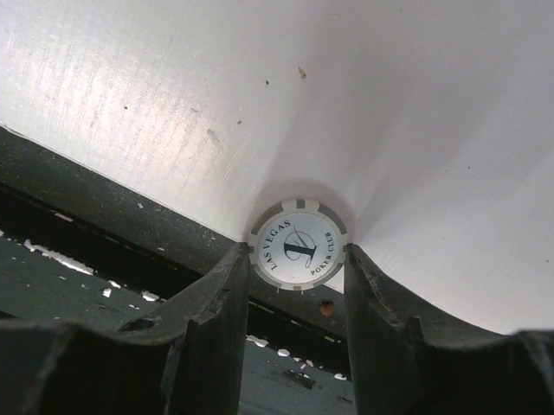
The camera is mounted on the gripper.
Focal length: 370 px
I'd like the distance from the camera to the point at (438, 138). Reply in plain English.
Close to 13.2 cm.
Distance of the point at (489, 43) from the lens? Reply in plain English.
The depth is 11.7 cm.
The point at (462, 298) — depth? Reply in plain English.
16.5 cm.
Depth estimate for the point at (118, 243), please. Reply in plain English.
The camera is 16.1 cm from the point at (118, 243).
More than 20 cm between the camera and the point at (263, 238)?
Nope
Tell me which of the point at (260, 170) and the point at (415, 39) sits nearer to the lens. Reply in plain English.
Closer: the point at (415, 39)
